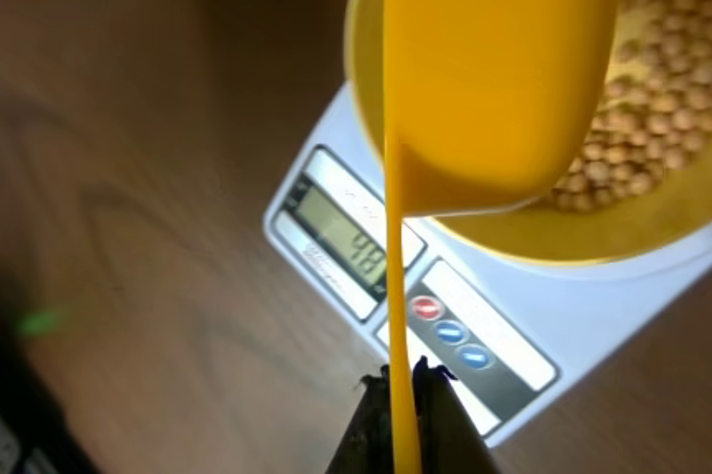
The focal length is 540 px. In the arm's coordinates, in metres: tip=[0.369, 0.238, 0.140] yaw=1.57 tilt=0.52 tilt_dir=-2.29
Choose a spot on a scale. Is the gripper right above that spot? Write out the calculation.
Scale: at (521, 322)
Going straight down, the gripper lands at: (521, 290)
Gap right in the picture ≈ 0.000 m
Gap up in the picture ≈ -0.013 m
Picture right, in the arm's axes = (cos(yaw), sin(yaw)) = (cos(1.57), sin(1.57)) = (0.001, 1.000)
Picture up, in the arm's axes = (-sin(yaw), cos(yaw)) = (-1.000, 0.001)
Move = gap right × picture right + gap up × picture up = 0.000 × (0.001, 1.000) + (-0.013) × (-1.000, 0.001) = (0.013, 0.000) m
Target = tip + move = (0.369, 0.238) + (0.013, 0.000) = (0.382, 0.238) m
Distance to move = √(0.013² + 0.000²) = 0.013 m
Lined up (within 0.02 m)? 0.013 < 0.02, so yes
